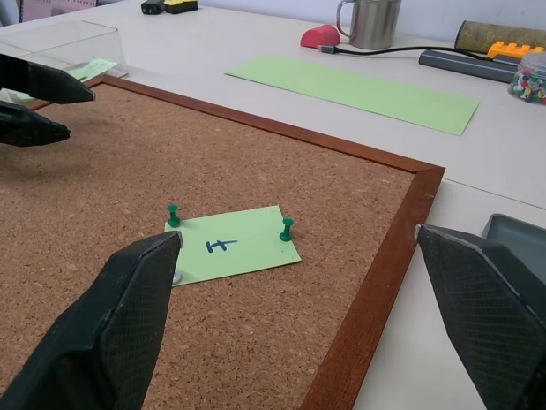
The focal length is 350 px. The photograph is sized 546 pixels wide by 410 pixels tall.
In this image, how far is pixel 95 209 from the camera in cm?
22.6

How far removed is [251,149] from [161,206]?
92 millimetres

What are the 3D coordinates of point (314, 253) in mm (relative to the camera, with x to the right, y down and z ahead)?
(24, 28, 201)

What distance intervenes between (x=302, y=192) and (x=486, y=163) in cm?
16.4

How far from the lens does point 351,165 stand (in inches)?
10.60

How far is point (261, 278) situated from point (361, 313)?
5.4 cm

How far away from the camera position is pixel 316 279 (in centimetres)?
18.7

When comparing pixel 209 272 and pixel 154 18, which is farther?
pixel 154 18

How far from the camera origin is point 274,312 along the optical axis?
0.560 feet

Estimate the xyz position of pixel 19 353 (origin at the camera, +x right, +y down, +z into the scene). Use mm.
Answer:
(-114, 67, 151)

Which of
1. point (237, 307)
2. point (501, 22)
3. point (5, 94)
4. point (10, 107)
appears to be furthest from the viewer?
point (501, 22)

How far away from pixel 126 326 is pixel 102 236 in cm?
16.2

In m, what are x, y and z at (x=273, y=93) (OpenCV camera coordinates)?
(0.001, -0.126, 0.387)

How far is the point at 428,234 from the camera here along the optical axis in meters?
0.095

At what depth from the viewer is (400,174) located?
0.262m

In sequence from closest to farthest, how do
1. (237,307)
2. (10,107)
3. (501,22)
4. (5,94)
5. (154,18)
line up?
(237,307) < (10,107) < (5,94) < (501,22) < (154,18)

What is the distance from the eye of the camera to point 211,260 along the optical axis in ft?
0.641

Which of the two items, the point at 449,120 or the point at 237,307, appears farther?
the point at 449,120

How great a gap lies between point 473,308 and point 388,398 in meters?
0.092

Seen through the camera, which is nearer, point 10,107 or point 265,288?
point 265,288

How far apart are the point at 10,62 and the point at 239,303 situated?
0.275m

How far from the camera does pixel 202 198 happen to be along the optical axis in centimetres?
23.7

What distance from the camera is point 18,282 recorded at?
181 mm
